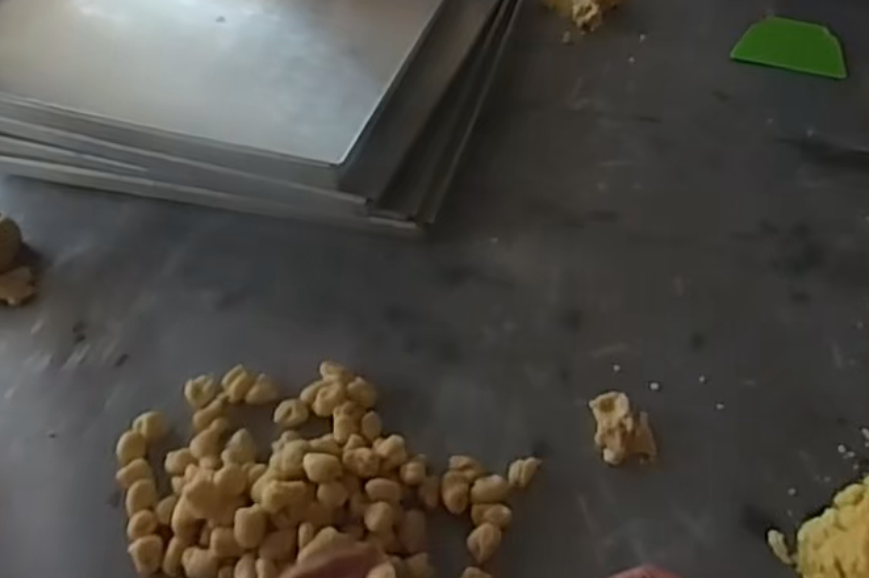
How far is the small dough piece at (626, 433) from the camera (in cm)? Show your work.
Edges: (611, 391), (622, 464)
True span ≈ 5.5 cm
Span in pixels = √((622 - 611)² + (464 - 391)²) = 74 px
Focal length ≈ 810 px
Distance = focal length · true span / span in pixels = 810 · 5.5 / 74 = 60.2 cm
